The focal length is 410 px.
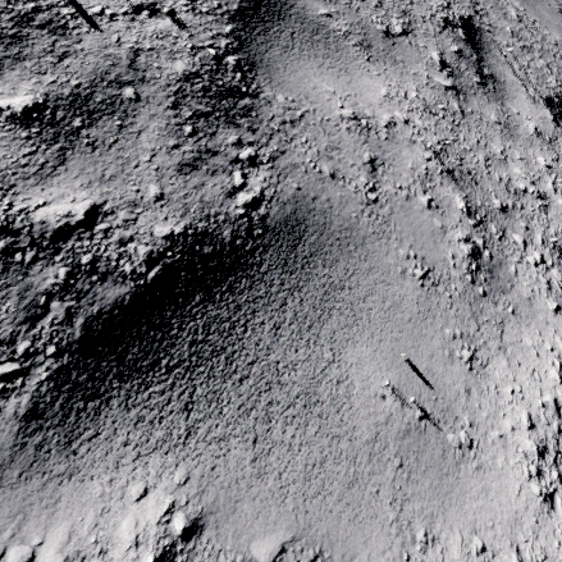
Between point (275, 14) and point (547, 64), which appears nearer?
point (275, 14)

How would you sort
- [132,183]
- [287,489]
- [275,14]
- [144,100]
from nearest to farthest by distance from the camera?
[287,489] < [132,183] < [144,100] < [275,14]

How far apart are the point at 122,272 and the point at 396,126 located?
67.1 inches

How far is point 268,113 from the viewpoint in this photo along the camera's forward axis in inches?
68.0

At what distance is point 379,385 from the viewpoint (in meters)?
1.50

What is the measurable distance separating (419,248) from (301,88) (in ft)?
3.10

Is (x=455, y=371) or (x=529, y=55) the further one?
(x=529, y=55)

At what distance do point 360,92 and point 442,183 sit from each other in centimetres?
66

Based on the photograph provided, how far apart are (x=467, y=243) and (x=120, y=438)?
5.86 feet

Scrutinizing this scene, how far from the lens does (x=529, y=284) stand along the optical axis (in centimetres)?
221

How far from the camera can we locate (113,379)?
1086 millimetres

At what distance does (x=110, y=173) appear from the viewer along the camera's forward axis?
1.28m

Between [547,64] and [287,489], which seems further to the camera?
[547,64]

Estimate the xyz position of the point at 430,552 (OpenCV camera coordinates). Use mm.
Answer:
(439, 796, 1366)

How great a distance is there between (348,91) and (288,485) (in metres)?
1.84

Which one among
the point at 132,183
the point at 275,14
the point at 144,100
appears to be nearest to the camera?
the point at 132,183

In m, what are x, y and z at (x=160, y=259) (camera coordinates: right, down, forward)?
(-0.38, -0.07, 1.26)

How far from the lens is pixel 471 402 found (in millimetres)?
1691

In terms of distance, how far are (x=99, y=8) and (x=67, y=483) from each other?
1.67 meters

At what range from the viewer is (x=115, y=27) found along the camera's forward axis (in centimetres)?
150

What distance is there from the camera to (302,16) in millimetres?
2172

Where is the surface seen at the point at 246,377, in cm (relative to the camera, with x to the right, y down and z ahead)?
(-11, 28, 126)

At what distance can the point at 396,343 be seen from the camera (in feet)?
5.28
